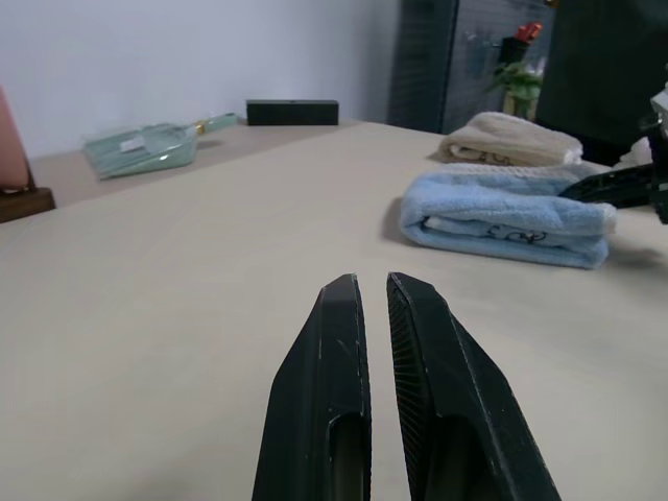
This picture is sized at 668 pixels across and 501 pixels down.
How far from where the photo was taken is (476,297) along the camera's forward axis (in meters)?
0.275

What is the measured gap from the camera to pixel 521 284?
292 mm

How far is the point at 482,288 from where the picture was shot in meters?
0.286

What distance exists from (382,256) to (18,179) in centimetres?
33.8

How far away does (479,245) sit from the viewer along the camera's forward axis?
1.078 ft

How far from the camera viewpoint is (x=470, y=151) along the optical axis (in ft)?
1.825

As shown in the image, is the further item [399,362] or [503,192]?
[503,192]

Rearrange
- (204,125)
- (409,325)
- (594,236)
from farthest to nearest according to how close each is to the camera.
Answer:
1. (204,125)
2. (594,236)
3. (409,325)

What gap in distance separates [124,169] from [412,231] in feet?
1.136

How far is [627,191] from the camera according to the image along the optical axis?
31.7 centimetres

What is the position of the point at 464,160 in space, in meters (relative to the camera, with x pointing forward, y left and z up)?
(0.566, -0.179, 0.126)

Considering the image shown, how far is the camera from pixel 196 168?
1.682 feet

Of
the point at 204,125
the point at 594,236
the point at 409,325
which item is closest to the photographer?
the point at 409,325

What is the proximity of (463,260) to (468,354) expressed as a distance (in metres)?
0.265

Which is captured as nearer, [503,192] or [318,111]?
[503,192]

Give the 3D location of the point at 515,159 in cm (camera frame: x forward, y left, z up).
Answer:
(52.3, -23.0, 11.8)

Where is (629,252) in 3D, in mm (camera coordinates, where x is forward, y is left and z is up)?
(344, -249, 0)

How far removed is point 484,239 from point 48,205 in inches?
15.64

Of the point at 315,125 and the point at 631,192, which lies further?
the point at 315,125

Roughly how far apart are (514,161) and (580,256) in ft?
0.808

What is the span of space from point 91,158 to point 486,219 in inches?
18.90

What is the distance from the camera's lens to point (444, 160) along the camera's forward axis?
58.3 centimetres

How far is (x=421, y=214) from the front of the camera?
0.332 metres
